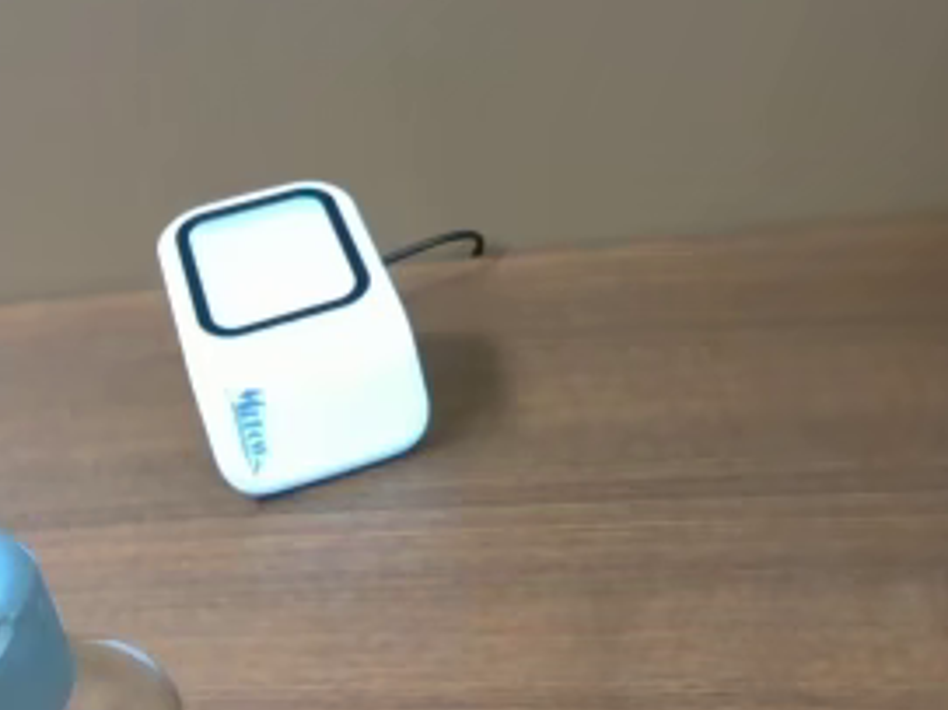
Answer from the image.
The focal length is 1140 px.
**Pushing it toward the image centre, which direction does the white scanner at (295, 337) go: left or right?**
right

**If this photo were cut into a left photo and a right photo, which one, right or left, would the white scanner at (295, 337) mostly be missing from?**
right

